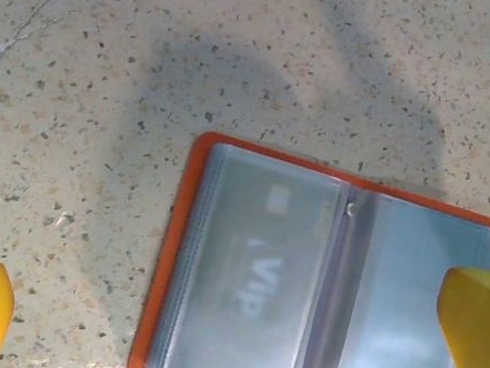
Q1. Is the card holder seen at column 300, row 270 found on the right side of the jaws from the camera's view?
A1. yep

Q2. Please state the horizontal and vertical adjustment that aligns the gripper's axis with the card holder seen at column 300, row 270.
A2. right by 1.2 in, then down by 2.3 in

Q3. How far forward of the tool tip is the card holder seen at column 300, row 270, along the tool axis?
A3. 2.5 in

